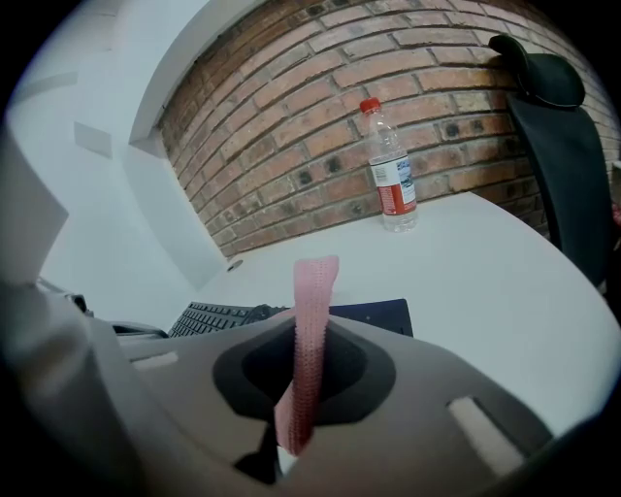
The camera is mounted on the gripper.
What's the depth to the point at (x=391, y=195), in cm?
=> It's 21.4 centimeters away.
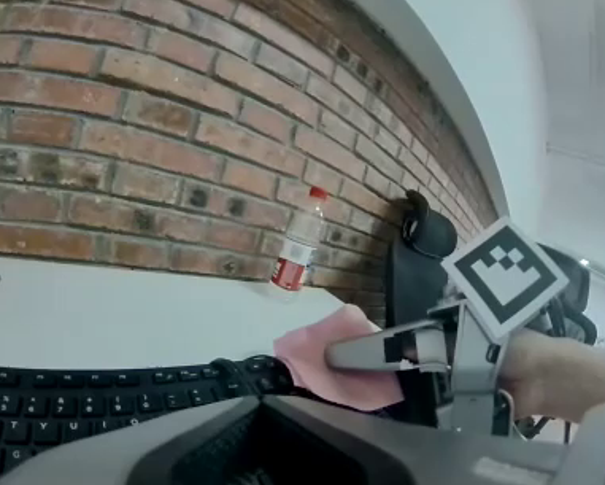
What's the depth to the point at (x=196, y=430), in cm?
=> It's 6.1 centimeters away.
